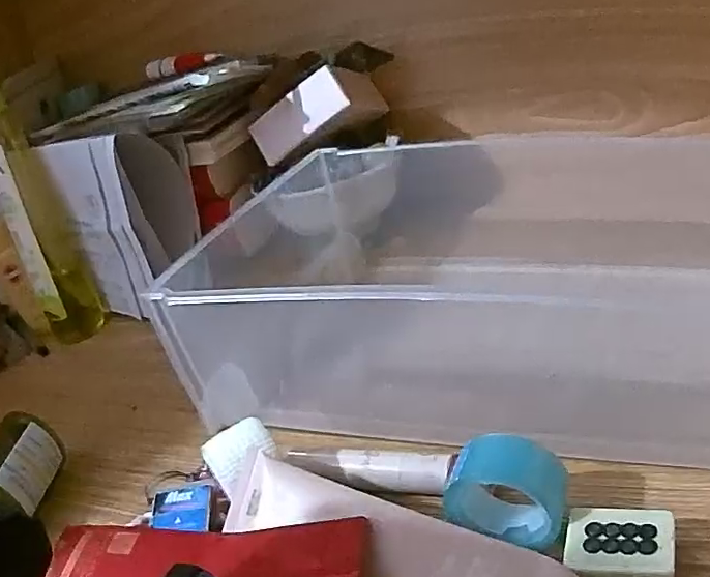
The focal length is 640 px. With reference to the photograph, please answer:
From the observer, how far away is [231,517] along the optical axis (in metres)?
0.212

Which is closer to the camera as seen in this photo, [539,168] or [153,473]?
[153,473]

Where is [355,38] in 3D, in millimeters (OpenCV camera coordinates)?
(-6, -185, 451)

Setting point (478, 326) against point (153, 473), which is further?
point (153, 473)

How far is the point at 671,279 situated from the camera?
30.9 cm

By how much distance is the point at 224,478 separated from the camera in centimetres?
22.2

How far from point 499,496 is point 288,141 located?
29.8cm

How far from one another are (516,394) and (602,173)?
15.6 centimetres

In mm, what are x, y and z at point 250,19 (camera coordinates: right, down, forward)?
(-89, -212, 471)

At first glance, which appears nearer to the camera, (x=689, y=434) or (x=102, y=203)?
(x=689, y=434)

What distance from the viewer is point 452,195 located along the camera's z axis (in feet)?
1.173

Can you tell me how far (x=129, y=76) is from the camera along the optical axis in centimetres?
53.4

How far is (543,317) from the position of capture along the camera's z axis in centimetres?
19.1

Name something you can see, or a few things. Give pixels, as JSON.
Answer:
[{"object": "clear bin", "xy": [502, 297]}]

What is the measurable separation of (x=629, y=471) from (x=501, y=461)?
0.198 ft

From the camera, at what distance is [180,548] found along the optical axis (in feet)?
0.642

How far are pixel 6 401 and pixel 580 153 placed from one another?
0.401 metres

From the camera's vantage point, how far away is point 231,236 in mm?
311
